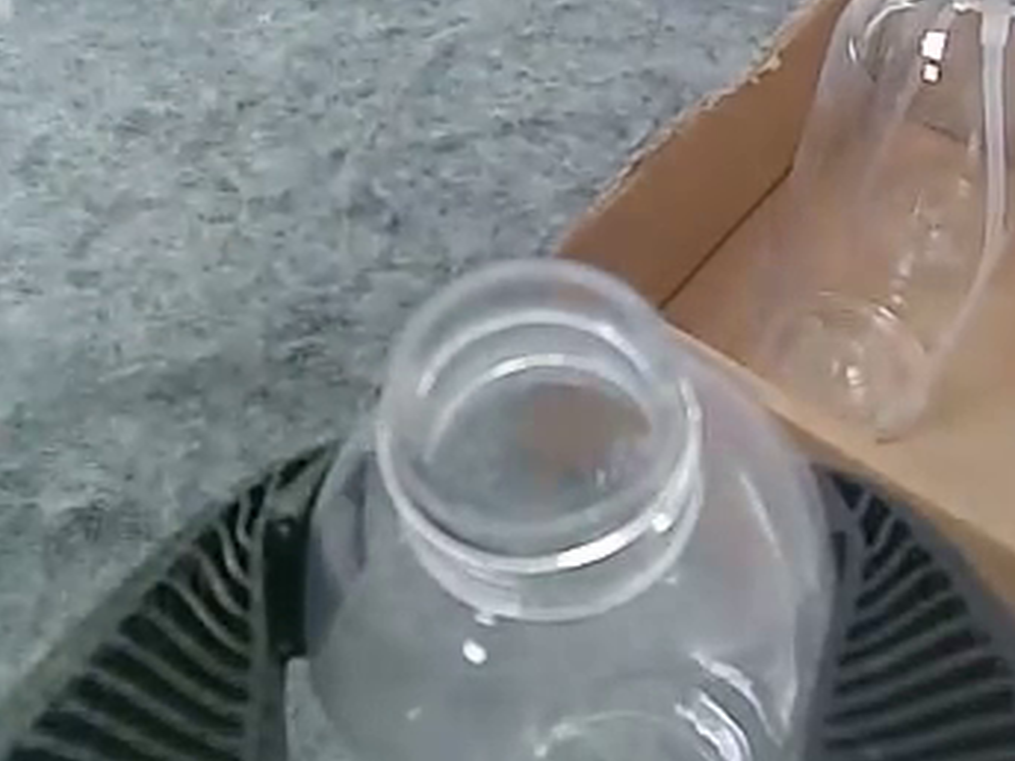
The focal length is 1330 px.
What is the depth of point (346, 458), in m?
0.119
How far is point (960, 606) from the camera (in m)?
0.102
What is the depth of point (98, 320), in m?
0.276
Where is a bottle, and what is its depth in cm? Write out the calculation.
Pixel: (573, 567)
Edge pixels: (311, 589), (827, 589)
Apparent span = 827 - 311 = 516 px
Physical span ≈ 4.4 cm
Depth = focal length * physical span / apparent span = 1330 * 4.4 / 516 = 11.3 cm
